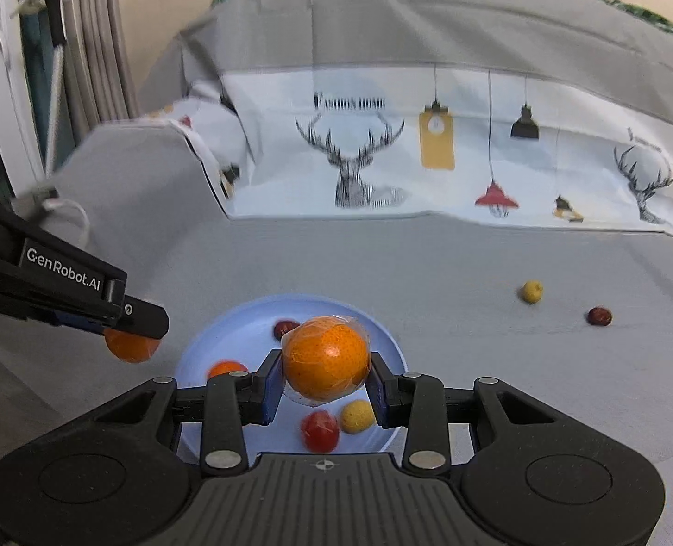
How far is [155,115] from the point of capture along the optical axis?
0.576 meters

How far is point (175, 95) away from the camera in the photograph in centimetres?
63.3

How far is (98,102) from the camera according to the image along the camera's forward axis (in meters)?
0.682

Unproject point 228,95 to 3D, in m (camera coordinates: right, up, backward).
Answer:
(-0.199, 0.332, -0.562)

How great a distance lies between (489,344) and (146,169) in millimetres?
454

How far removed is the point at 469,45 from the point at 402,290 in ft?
1.505

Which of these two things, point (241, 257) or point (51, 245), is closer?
point (51, 245)

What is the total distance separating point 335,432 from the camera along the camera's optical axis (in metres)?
0.237

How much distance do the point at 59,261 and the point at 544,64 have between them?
0.704m

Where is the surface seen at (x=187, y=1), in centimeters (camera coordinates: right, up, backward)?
(-38.9, 72.8, -64.6)

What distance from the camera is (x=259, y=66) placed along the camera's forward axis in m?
0.550

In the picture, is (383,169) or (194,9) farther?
(194,9)

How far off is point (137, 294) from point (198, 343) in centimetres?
11.4

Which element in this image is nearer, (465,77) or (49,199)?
(49,199)

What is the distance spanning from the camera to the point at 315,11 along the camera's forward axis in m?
0.509

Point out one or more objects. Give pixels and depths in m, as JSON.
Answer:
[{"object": "small yellow fruit", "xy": [356, 415], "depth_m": 0.251}, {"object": "red fruit", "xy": [319, 431], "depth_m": 0.234}]

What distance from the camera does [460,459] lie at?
0.689ft

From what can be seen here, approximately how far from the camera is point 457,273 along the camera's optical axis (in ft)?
1.357
